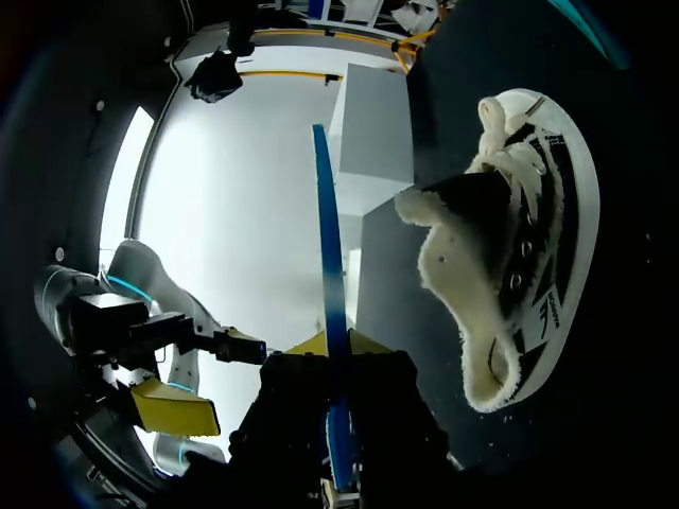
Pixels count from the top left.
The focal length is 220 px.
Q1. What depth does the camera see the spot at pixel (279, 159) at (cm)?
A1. Depth: 151 cm.

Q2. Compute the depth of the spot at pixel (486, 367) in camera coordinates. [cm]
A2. Estimated at 14 cm.

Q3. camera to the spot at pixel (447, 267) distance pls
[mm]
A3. It's roughly 152 mm from the lens.

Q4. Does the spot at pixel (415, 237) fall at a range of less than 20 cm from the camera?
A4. No.

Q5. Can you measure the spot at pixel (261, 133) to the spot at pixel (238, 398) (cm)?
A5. ~210 cm

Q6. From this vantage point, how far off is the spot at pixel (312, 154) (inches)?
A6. Estimated at 61 in.

